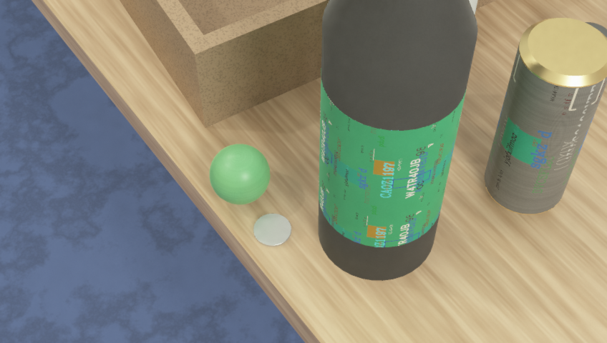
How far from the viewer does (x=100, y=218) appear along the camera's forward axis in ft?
5.17

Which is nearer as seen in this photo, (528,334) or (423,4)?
(423,4)

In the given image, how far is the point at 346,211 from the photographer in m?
0.53

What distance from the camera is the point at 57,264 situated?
1523 mm

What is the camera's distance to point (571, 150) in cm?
55.2

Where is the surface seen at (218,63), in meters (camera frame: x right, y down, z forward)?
(-0.056, -0.072, 0.609)

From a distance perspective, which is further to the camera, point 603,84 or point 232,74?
point 232,74

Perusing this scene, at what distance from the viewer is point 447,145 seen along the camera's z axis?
0.49 metres

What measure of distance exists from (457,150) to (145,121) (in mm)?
220

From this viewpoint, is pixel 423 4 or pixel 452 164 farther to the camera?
pixel 452 164

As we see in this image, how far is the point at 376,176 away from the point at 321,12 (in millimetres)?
178

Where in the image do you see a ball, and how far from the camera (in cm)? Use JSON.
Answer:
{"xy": [239, 174], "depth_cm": 58.3}

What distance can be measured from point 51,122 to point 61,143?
0.06 m

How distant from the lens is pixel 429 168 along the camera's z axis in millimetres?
492

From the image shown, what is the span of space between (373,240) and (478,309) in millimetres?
84

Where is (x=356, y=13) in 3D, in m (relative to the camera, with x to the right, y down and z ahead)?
(0.024, -0.072, 0.423)

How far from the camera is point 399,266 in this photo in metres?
0.57

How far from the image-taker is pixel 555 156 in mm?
551
